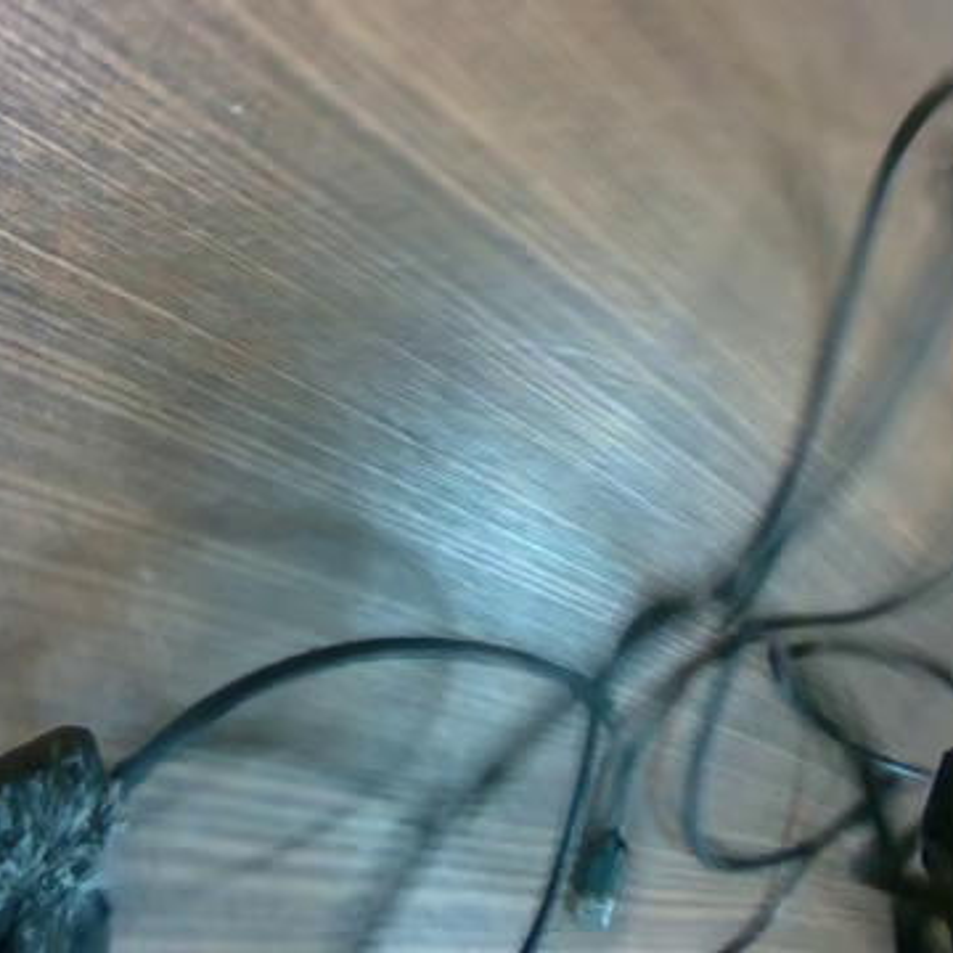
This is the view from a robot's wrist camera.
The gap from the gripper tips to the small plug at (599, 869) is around 196 millimetres.
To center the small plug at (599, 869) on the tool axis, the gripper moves 23 millimetres to the right and 156 millimetres down.
